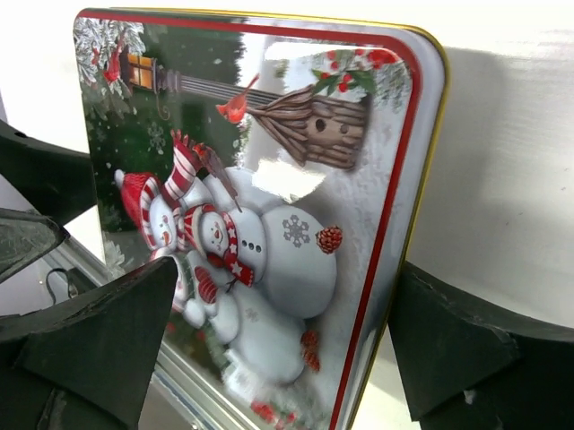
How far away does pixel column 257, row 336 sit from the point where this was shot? 149 mm
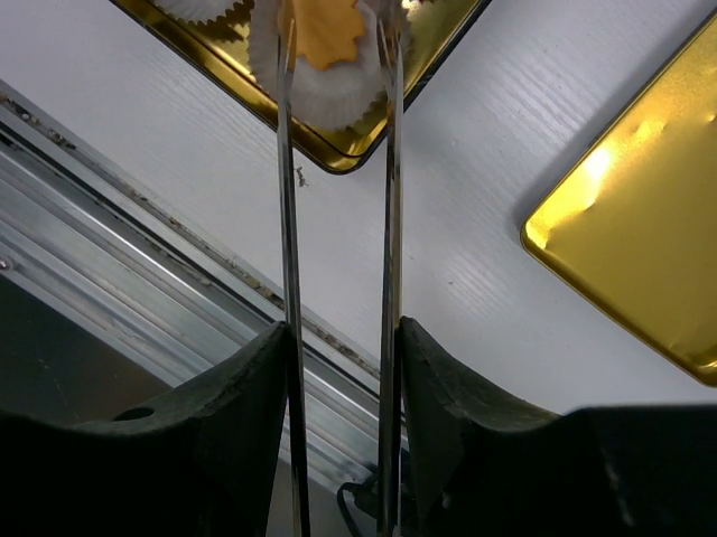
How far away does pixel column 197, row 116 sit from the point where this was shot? 262 mm
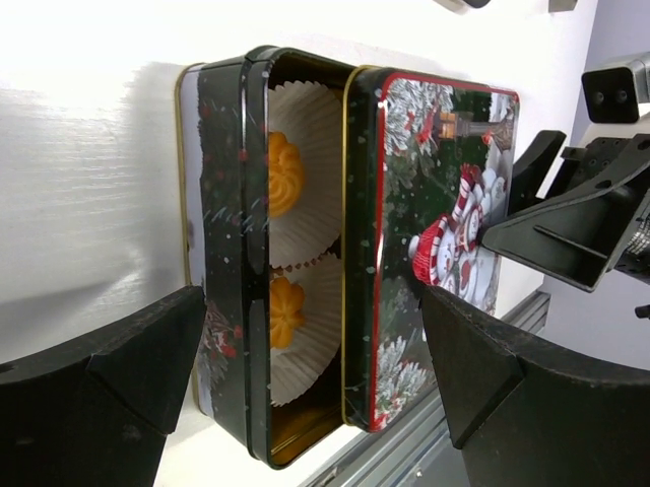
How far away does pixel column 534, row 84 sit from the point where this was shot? 459 mm
